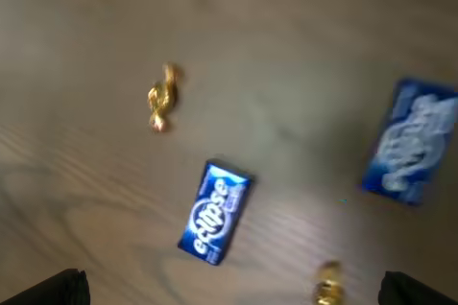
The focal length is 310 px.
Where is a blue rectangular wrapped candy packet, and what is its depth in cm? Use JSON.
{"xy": [215, 211], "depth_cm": 28.8}
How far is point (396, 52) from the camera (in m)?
0.26
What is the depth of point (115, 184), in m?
0.34
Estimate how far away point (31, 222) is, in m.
0.37
